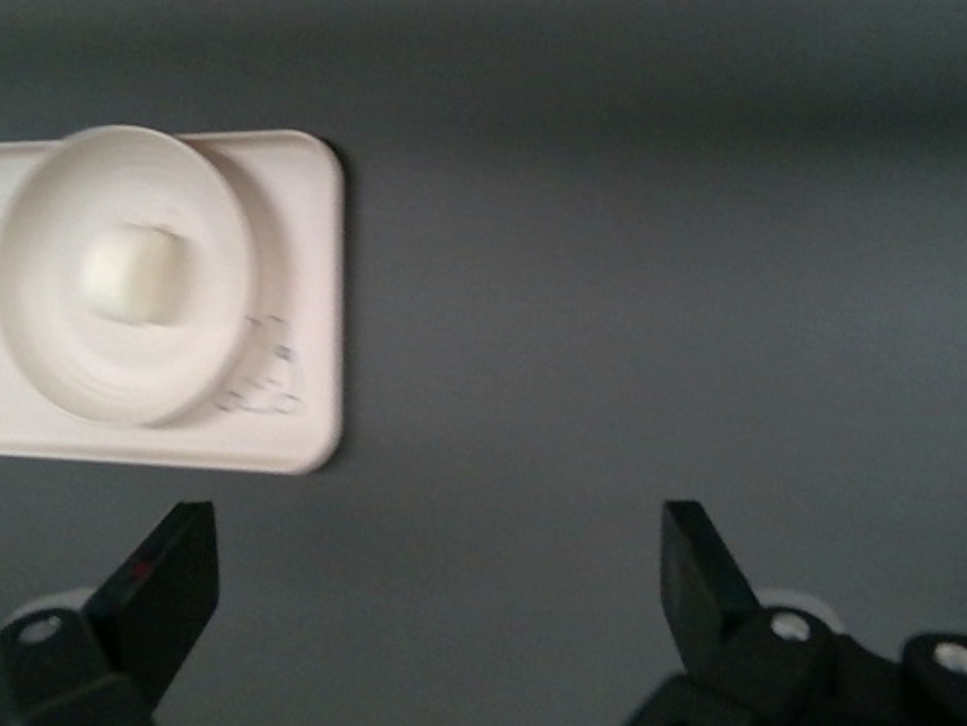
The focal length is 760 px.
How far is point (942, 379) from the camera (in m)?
0.423
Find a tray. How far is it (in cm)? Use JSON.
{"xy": [306, 301], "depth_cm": 50.1}
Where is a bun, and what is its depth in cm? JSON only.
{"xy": [134, 273], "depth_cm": 52.4}
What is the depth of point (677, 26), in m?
0.461
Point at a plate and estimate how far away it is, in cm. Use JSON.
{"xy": [38, 277], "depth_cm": 54.2}
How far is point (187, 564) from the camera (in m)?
0.138
